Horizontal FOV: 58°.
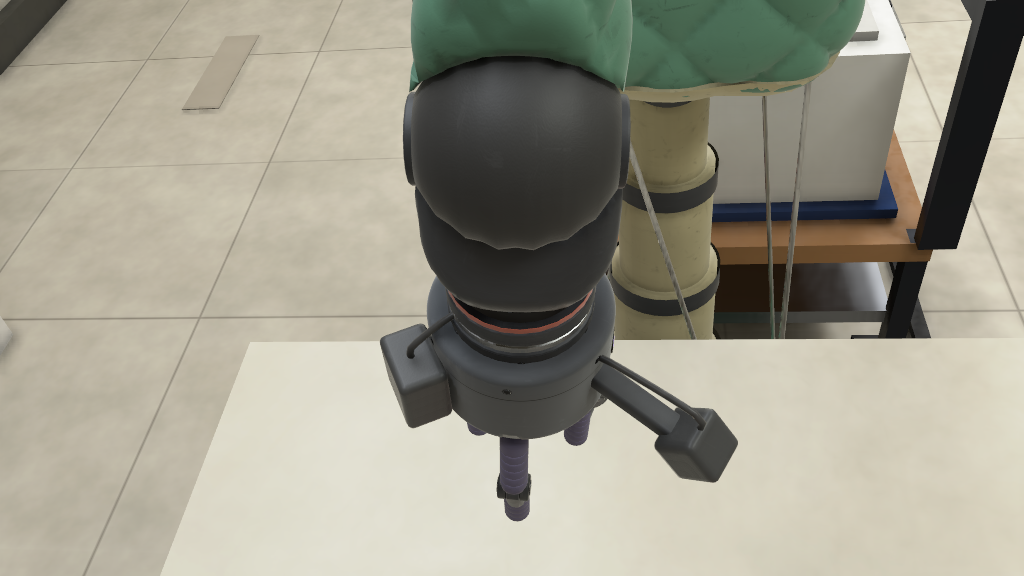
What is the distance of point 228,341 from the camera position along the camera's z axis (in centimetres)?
209.1

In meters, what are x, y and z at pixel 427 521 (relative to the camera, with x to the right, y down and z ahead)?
(-0.078, 0.214, 0.846)

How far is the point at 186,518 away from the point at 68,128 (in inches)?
91.41

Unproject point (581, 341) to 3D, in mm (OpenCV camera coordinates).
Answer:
(29, 23, 389)

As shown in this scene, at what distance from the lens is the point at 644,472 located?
86.0cm

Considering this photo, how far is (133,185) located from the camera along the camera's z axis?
8.430 feet

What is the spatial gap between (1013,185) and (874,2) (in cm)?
96.3

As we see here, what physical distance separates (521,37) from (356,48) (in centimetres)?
284.9

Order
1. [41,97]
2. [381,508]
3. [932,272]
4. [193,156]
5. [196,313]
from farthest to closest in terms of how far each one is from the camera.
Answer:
[41,97], [193,156], [196,313], [932,272], [381,508]

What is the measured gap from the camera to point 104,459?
6.178 feet

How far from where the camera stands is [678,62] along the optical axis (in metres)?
0.827

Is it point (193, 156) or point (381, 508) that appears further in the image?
point (193, 156)

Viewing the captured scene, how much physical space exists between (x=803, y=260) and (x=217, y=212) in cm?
155.4

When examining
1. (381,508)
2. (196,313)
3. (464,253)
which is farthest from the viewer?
(196,313)

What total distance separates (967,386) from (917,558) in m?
0.205

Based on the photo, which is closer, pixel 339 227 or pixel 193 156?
pixel 339 227

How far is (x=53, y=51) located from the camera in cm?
319.7

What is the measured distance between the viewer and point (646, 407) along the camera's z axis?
1.309 ft

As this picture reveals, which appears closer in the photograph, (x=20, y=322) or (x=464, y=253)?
(x=464, y=253)

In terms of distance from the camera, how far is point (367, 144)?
2.596 meters

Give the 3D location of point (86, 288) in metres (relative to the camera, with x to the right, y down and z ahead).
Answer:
(-1.050, 0.001, 2.274)

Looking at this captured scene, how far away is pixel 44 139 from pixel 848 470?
105.30 inches

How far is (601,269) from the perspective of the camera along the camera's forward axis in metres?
0.351
